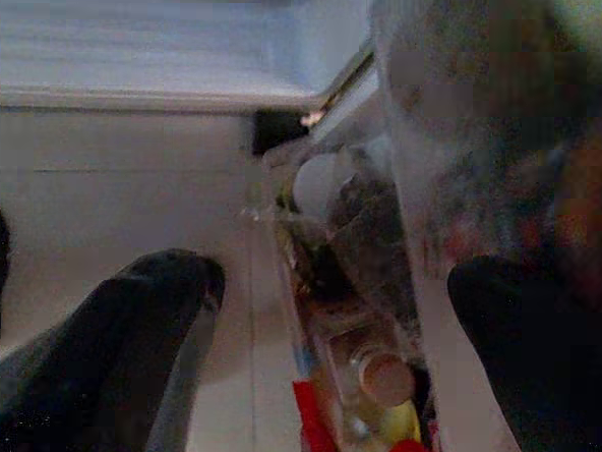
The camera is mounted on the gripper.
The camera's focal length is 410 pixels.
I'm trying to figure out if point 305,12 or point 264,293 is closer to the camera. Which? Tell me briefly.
I'd say point 305,12.
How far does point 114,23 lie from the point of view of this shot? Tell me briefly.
About 45.3cm from the camera.
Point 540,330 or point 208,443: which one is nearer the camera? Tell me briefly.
The nearer one is point 540,330.
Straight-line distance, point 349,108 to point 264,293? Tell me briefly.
Roughly 33.2cm.
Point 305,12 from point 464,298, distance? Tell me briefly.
It's about 46.8cm.
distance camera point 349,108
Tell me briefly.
It's 37.1cm away.
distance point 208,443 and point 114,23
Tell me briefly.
They're about 56.6cm apart.
